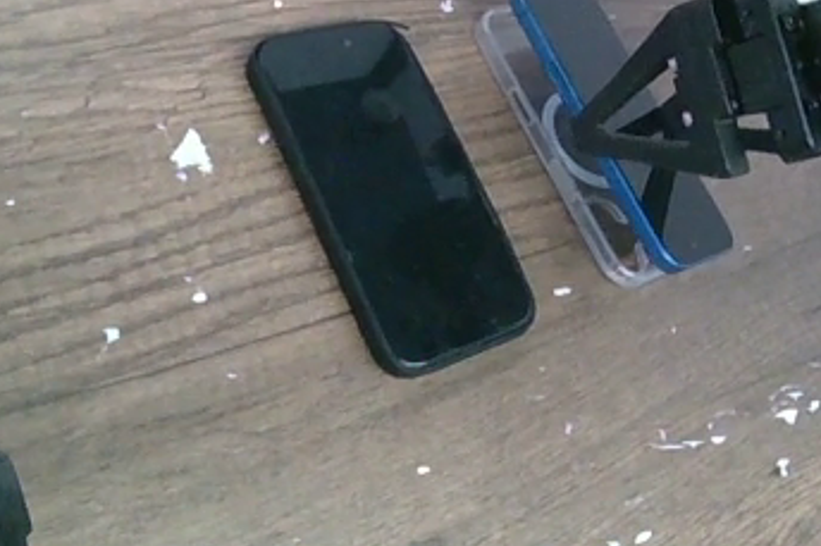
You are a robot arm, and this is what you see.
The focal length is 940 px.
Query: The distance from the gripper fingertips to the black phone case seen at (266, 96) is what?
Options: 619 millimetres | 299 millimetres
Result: 299 millimetres
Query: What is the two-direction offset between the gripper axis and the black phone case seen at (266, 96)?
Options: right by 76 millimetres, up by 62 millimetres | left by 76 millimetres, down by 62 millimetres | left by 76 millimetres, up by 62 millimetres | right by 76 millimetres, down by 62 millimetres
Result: left by 76 millimetres, down by 62 millimetres
